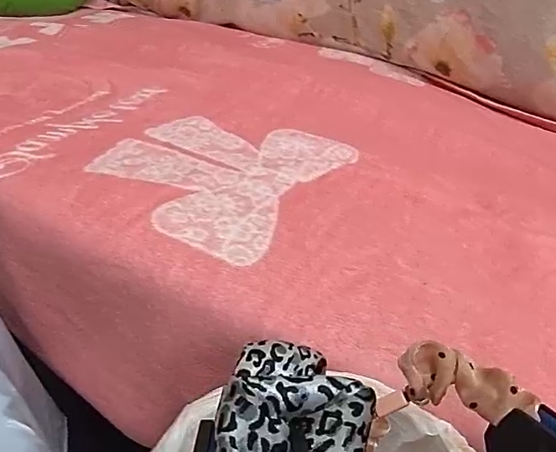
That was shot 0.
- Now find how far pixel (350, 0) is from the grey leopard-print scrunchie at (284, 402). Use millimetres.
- 907mm
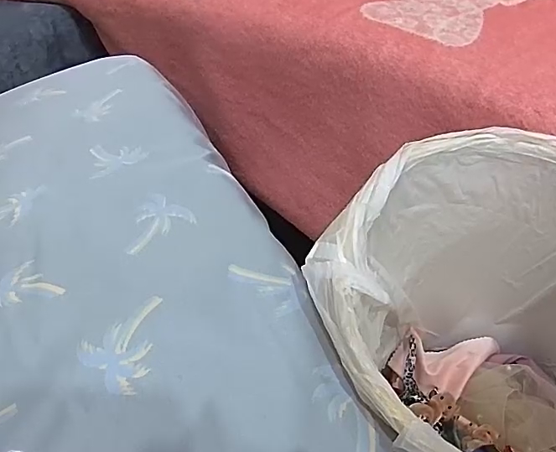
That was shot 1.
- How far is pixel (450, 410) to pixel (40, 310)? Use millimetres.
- 296mm
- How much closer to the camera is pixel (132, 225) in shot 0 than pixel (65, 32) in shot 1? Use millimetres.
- 291mm
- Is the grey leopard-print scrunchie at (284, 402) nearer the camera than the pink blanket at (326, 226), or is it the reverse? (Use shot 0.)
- The grey leopard-print scrunchie
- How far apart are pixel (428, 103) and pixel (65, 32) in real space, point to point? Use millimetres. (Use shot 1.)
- 598mm
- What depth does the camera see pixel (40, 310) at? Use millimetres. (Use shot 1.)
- 261mm
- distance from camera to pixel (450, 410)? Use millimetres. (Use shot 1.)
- 358mm
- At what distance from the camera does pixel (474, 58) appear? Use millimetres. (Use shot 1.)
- 365mm
